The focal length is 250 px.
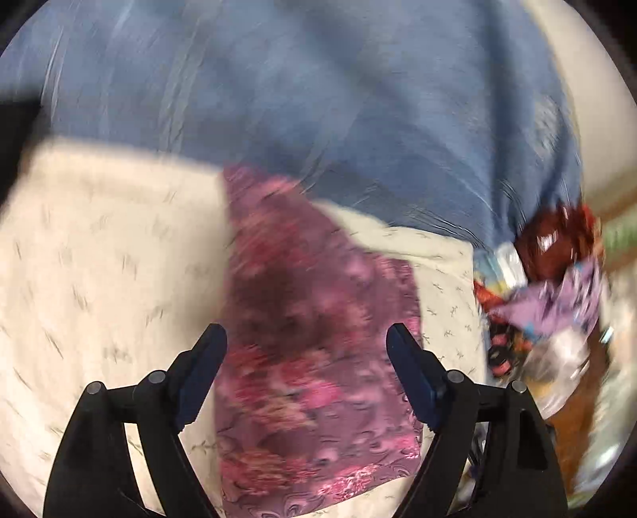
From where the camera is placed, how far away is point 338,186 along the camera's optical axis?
0.974ft

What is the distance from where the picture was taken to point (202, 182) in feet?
0.778

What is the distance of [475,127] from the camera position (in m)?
0.240

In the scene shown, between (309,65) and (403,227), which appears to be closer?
(309,65)

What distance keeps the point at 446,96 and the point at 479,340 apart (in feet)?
1.475

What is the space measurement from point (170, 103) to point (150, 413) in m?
0.242

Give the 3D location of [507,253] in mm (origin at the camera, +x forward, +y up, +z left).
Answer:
(453, 21, -485)

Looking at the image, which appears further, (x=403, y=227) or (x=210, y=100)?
(x=403, y=227)

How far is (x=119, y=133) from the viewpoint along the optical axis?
0.173 meters

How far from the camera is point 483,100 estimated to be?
0.673 feet

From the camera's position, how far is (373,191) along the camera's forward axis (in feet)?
1.016

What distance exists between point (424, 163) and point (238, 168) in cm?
23.3

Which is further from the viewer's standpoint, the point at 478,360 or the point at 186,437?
the point at 478,360

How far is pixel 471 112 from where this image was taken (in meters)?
0.221

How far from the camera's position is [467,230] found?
416 mm

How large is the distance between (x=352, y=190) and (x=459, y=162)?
0.555ft

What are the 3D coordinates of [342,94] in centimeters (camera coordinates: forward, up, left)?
(19.8, 16.4, -3.2)
